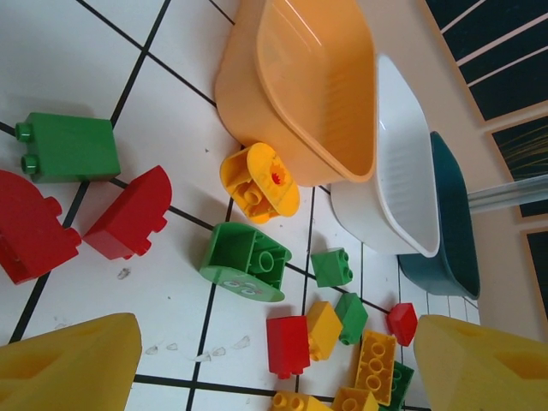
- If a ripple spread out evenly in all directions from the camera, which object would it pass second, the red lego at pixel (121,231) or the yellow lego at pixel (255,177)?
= the yellow lego
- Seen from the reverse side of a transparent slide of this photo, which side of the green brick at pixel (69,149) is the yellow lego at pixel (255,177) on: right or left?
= left
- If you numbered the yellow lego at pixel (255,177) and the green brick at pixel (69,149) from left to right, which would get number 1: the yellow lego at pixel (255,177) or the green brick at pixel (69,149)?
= the green brick
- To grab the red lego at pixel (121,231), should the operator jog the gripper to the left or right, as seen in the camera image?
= left
